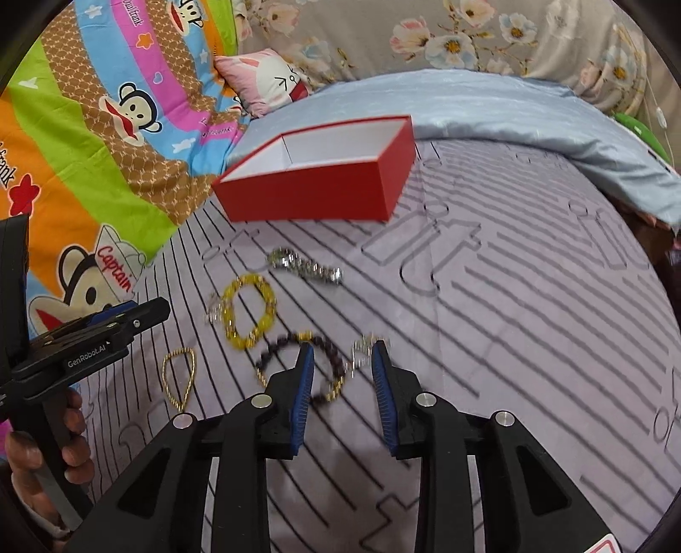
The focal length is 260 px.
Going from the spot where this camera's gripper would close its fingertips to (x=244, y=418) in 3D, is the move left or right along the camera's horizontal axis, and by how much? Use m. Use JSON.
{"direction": "left", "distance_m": 0.030}

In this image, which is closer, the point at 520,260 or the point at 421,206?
the point at 520,260

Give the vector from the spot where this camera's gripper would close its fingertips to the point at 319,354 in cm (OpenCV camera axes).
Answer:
(-1.7, 1.0, 4.7)

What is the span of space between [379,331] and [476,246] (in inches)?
4.39

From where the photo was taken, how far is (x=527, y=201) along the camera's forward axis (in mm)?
224

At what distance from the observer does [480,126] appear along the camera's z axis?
33.4 centimetres

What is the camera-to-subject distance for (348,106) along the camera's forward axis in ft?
1.879

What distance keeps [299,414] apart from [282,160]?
0.439m

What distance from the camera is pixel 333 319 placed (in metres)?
0.193

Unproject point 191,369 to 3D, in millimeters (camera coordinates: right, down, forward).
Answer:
(-127, 70, 190)

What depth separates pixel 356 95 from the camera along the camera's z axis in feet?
2.268

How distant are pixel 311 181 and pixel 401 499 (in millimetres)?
262

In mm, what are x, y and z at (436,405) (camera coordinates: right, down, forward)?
(29, 37, 73)

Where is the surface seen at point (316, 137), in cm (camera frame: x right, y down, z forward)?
(-4.1, -24.4, 38.4)

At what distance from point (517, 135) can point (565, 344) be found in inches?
14.91

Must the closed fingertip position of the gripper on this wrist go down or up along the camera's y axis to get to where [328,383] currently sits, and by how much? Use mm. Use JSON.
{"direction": "down", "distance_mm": 26}

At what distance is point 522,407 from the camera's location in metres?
0.113

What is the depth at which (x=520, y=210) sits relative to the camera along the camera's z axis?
8.54 inches

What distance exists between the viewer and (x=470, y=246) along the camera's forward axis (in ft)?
0.670

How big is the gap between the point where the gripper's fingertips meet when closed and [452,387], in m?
0.068

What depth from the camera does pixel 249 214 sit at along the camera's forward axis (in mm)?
316

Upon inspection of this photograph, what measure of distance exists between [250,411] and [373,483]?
90 mm

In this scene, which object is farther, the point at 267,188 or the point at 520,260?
the point at 267,188

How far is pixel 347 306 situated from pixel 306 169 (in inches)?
5.36

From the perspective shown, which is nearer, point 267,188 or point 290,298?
point 290,298

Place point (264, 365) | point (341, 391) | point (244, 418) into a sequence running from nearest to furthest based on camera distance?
point (244, 418) → point (341, 391) → point (264, 365)

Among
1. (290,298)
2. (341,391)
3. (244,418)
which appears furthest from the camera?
(290,298)
